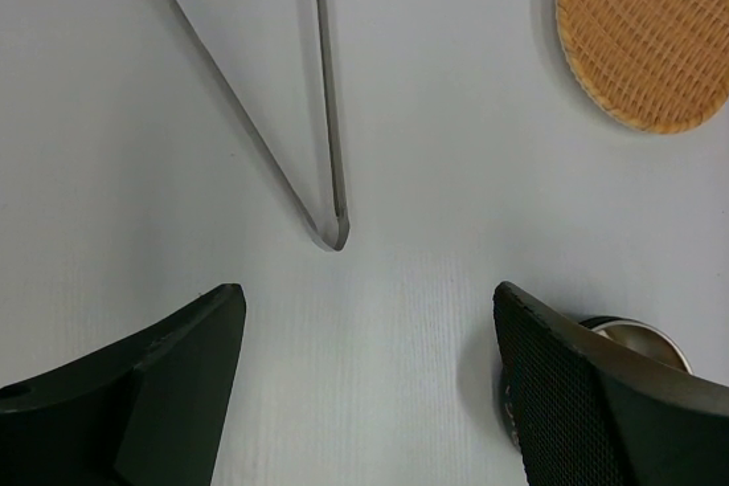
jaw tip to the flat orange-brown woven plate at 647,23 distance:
40.9 centimetres
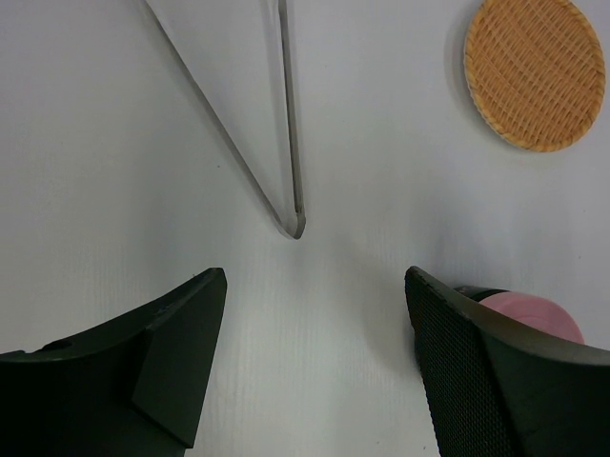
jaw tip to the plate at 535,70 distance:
40.1 centimetres
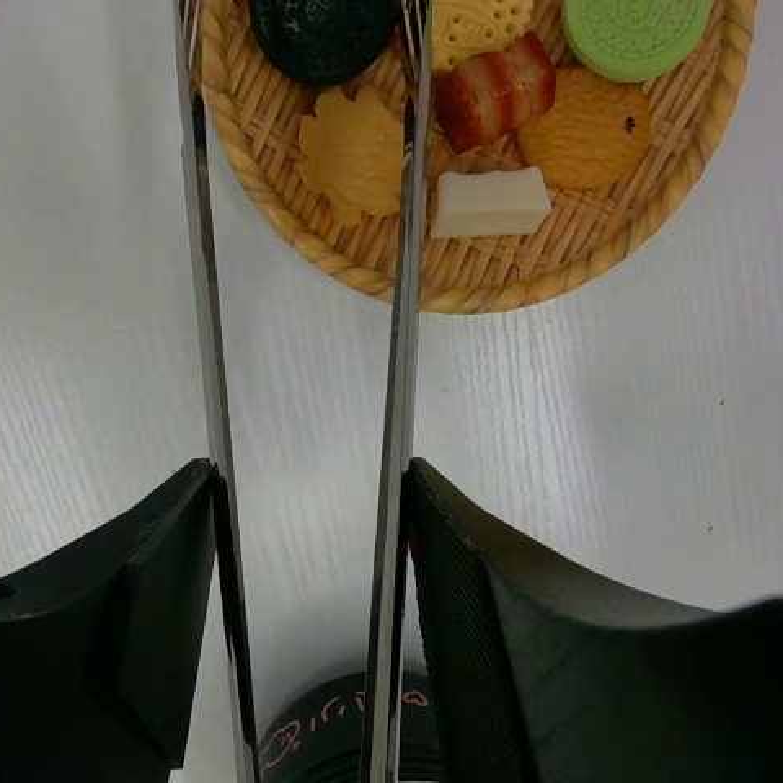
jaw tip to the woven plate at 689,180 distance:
16.9 centimetres
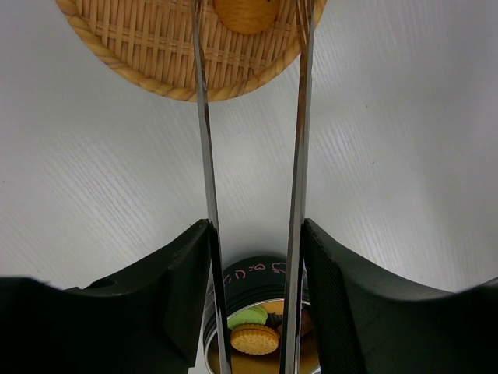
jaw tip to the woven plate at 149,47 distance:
14.5 centimetres
